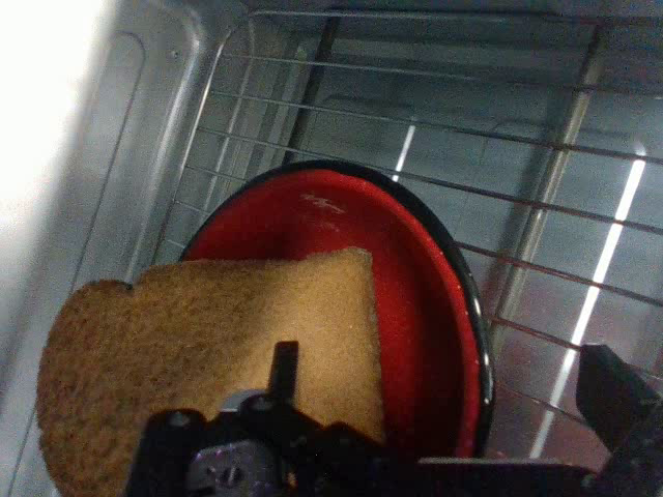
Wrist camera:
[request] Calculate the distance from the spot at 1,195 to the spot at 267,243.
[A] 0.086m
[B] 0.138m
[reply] B
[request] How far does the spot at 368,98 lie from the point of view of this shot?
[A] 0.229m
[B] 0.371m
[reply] B
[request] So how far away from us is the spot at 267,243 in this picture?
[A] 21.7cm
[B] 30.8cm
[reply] B
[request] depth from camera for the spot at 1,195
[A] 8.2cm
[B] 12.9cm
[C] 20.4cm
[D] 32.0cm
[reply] D
